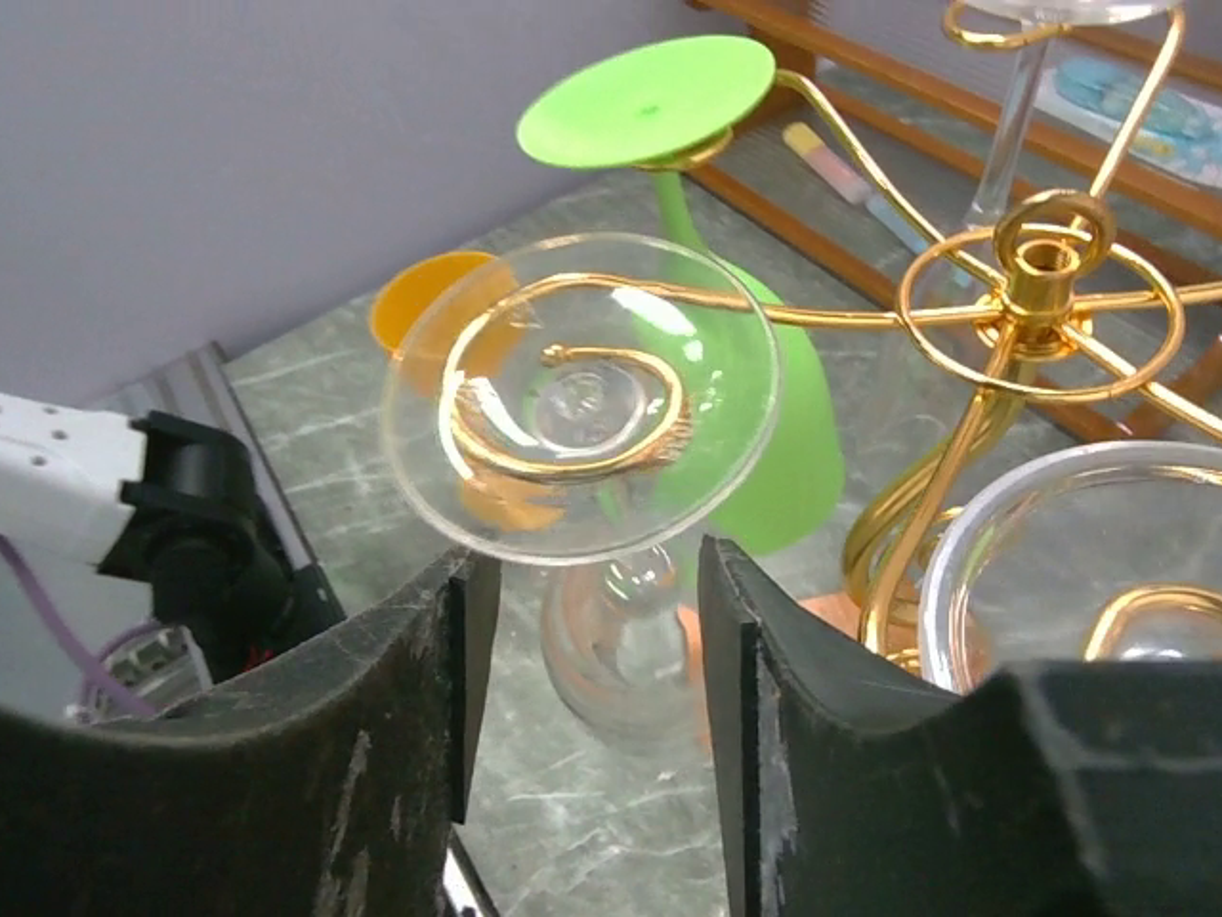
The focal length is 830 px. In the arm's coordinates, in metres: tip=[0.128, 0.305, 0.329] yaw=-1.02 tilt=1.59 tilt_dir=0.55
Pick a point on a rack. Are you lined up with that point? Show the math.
Rack: pixel (1039, 258)
Where the gripper would land if lowered vertically: (599, 558)
Offset right in the picture ≈ 0.093 m
Offset up in the picture ≈ 0.061 m
Picture right, in the arm's axes = (cos(yaw), sin(yaw)) = (cos(-1.02), sin(-1.02)) = (0.523, -0.852)
Picture up, in the arm's axes = (-sin(yaw), cos(yaw)) = (0.852, 0.523)
Move = offset right × picture right + offset up × picture up = 0.093 × (0.523, -0.852) + 0.061 × (0.852, 0.523) = (0.101, -0.047) m
Goal = tip + move = (0.128, 0.305) + (0.101, -0.047) = (0.229, 0.258) m
Distance to move = √(0.101² + (-0.047)²) = 0.111 m
Lined up (within 0.02 m)? 0.111 ≥ 0.02, so no
